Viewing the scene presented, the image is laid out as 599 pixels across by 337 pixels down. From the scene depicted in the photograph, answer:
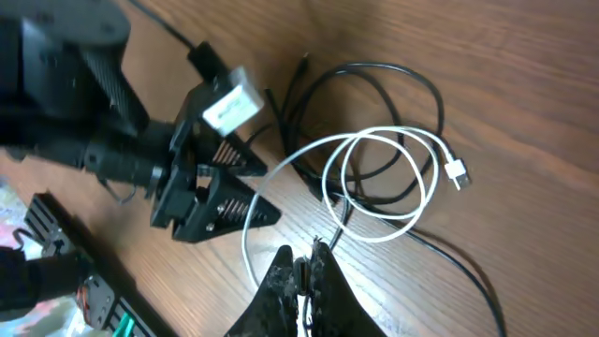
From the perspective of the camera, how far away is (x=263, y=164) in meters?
0.322

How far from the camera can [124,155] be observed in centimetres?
21.8

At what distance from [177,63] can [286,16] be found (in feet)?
0.612

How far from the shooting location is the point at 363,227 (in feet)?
1.023

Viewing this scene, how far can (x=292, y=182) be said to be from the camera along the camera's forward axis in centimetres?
35.1

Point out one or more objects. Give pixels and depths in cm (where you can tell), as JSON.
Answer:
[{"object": "long black cable", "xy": [375, 65]}, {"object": "white plug", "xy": [457, 173], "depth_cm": 27.5}]

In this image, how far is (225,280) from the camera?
38.2 cm

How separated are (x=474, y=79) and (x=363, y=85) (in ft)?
0.341

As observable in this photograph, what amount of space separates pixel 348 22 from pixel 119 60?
24.7 cm

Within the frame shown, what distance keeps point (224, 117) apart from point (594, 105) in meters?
0.292

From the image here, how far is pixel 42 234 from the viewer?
53.8cm

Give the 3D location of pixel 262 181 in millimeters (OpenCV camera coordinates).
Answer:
(-41, 17, 368)

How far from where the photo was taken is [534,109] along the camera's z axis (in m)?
0.257

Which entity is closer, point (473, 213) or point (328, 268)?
point (328, 268)

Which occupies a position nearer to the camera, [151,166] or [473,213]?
[151,166]

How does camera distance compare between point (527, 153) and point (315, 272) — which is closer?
point (315, 272)

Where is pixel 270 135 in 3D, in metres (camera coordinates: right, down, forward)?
(-0.031, -0.038, 0.368)

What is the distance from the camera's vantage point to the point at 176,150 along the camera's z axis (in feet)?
0.753
